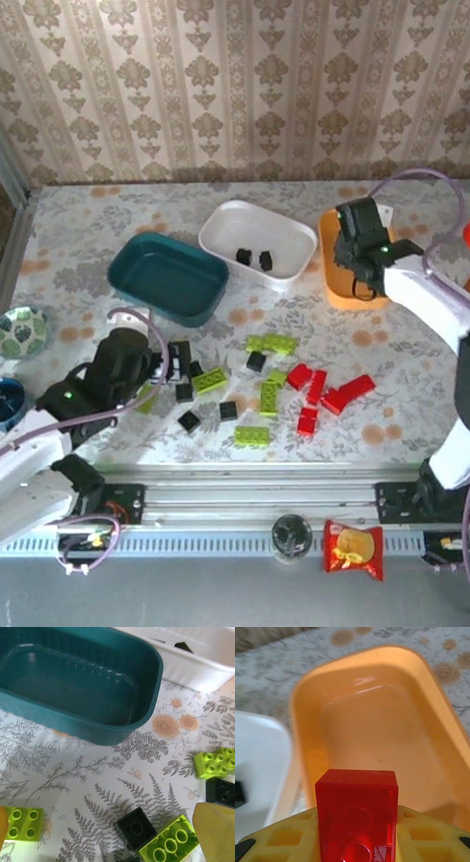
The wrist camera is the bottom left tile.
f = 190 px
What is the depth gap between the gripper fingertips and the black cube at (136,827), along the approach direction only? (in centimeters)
Something like 6.9 centimeters.

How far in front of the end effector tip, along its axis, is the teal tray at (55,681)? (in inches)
Still 9.3 inches.

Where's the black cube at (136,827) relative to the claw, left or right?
Right, no doubt.

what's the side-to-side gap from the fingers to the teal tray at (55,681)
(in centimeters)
Something like 6.5 centimeters to the left.

